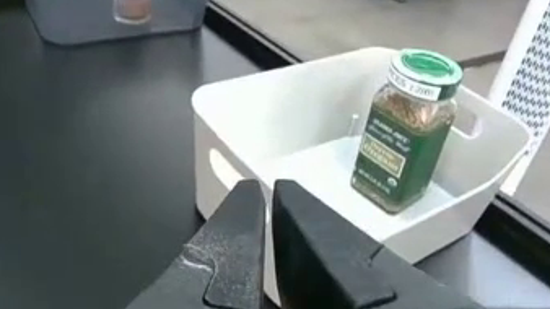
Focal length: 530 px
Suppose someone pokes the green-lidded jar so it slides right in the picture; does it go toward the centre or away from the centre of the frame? away from the centre
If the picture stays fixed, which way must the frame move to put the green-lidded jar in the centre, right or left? right
